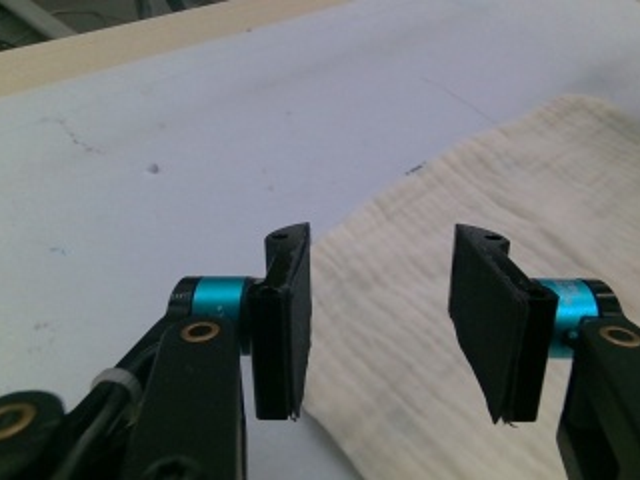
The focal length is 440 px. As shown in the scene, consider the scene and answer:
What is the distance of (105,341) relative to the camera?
6.48 inches

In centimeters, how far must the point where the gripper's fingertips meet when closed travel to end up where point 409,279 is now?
8.6

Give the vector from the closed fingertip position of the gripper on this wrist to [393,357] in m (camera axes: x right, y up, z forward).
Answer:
(0.014, -0.039, 0.058)

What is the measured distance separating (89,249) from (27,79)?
14.3 centimetres

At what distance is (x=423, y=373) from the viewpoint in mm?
168

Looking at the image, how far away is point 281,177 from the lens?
0.23m

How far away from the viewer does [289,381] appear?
7.7cm

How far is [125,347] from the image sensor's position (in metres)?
0.16

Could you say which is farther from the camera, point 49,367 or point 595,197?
point 595,197

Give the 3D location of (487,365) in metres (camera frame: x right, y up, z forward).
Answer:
(0.032, -0.024, 0.083)

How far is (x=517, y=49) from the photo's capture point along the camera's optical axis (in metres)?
0.34

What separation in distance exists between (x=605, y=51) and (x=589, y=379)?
15.82 inches

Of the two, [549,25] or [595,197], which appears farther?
[549,25]

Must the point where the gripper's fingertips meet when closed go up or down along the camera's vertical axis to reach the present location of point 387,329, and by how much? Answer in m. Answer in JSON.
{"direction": "down", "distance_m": 0.029}

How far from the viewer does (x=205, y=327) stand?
7.3 cm

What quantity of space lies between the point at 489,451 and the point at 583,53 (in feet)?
1.14

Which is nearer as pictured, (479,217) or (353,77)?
(479,217)

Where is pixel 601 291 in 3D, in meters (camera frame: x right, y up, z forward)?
(0.052, -0.010, 0.078)

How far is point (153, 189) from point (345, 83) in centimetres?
14.4

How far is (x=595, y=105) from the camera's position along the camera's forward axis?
304mm

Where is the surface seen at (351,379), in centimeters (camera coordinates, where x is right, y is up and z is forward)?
(1.2, -5.3, 16.4)

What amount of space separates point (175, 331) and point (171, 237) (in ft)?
0.44

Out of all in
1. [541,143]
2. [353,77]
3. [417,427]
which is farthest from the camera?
[353,77]

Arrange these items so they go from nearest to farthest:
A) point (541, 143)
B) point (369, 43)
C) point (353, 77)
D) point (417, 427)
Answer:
point (417, 427) → point (541, 143) → point (353, 77) → point (369, 43)

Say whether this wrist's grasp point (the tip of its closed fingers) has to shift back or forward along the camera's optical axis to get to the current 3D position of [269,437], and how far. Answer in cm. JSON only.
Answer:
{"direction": "forward", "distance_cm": 3.6}

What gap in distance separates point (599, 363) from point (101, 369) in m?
0.16

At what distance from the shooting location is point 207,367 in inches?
2.48
